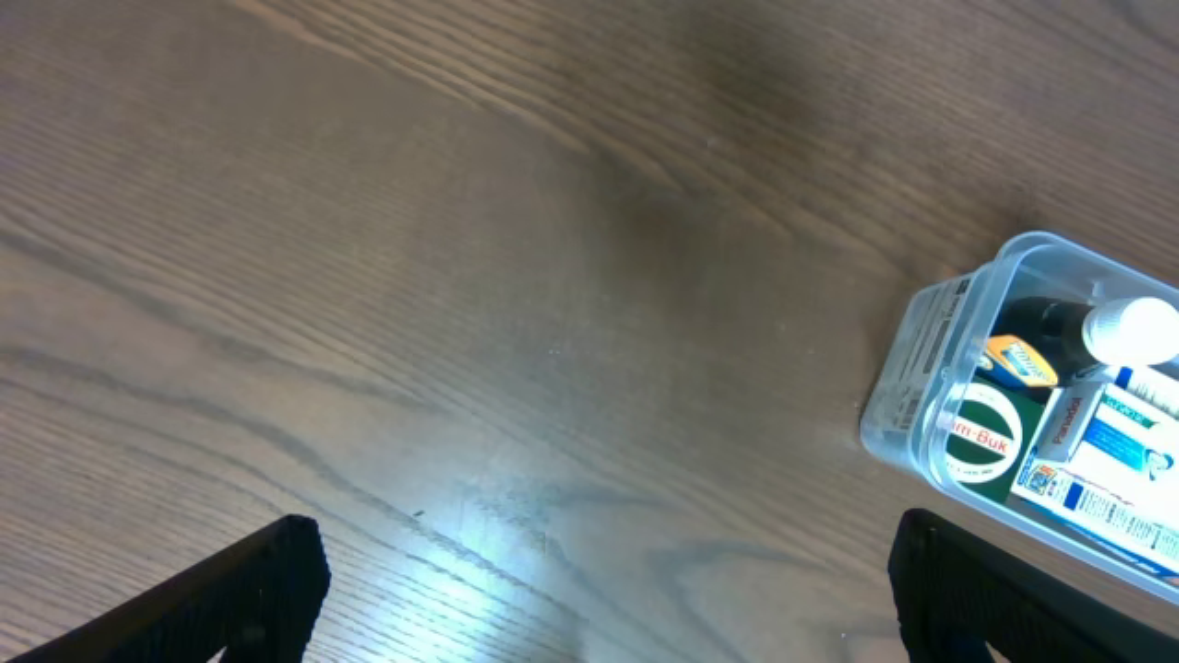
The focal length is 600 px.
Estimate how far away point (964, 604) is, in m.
0.067
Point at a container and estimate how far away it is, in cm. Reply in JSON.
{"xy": [1045, 266], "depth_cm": 28.9}
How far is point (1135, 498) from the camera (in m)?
0.309
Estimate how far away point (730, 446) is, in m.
0.365
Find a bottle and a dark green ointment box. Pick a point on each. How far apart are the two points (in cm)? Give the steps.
Bottle: pixel (1119, 332), depth ~ 25.9 cm
Dark green ointment box: pixel (992, 435), depth ~ 33.3 cm
Offset across the image ~ 5.8 cm
Depth offset = 33.3 - 25.9 = 7.4 cm
Distance = sqrt(offset across the image**2 + depth offset**2) = sqrt(5.8**2 + 7.4**2) = 9.4 cm
